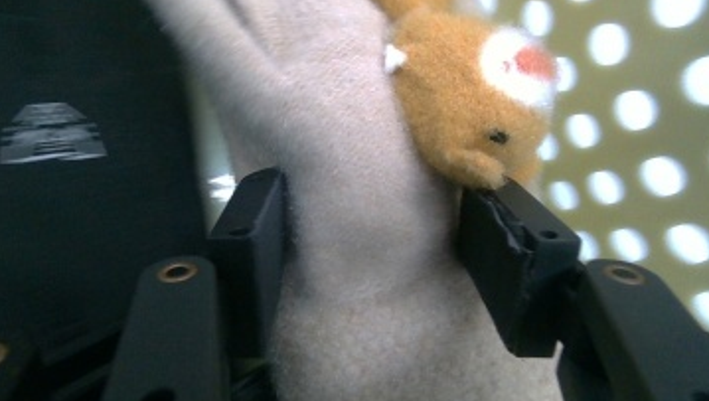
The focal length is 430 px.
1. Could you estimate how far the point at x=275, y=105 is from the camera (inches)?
The depth is 3.6 in.
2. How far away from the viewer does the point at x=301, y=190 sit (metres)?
Its depth is about 0.093 m.
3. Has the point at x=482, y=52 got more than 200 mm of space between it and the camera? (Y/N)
N
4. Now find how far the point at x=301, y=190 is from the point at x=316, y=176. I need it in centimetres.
0.5 cm
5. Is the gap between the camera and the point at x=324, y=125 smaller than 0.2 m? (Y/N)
Y
